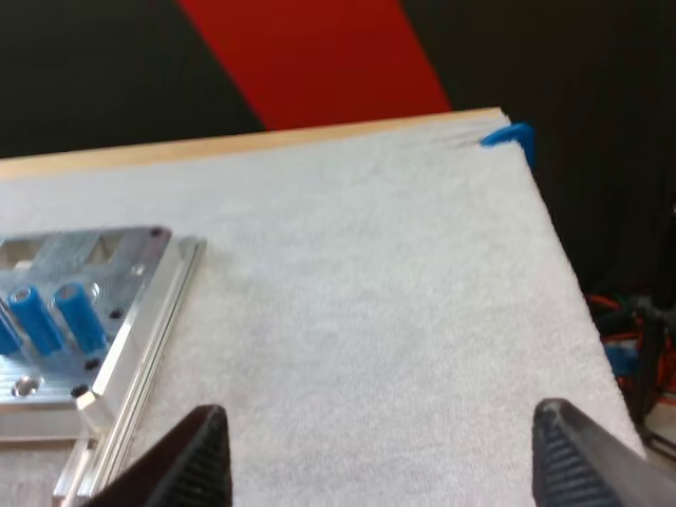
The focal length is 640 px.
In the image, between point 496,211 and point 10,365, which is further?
point 496,211

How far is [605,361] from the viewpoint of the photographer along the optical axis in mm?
444

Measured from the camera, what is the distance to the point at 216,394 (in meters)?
0.462

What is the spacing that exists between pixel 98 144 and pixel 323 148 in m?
0.564

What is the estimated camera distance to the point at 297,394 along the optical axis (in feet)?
1.482

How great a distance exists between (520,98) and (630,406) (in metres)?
0.595

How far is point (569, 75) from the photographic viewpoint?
1.028m

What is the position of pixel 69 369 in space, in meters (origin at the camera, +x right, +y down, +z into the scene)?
(-0.178, 0.068, 0.418)

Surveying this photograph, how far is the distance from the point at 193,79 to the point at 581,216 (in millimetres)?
731

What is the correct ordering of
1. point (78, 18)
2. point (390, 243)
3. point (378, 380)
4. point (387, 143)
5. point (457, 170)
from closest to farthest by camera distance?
point (378, 380), point (390, 243), point (457, 170), point (387, 143), point (78, 18)

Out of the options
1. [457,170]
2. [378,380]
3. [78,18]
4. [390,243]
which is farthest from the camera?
[78,18]

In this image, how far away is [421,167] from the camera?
661 mm

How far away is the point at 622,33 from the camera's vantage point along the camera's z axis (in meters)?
0.984

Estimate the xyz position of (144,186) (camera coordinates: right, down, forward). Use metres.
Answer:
(-0.218, -0.084, 0.699)

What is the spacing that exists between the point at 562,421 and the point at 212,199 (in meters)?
0.593

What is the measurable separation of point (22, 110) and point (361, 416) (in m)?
0.913

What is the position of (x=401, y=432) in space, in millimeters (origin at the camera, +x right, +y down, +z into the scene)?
(36, 109, 417)

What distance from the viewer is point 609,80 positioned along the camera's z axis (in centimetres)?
103.3

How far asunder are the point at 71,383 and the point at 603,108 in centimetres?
94.5

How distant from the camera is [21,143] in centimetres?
111.1

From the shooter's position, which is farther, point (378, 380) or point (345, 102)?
point (345, 102)

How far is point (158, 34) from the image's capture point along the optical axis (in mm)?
991

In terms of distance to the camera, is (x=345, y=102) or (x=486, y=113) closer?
(x=486, y=113)
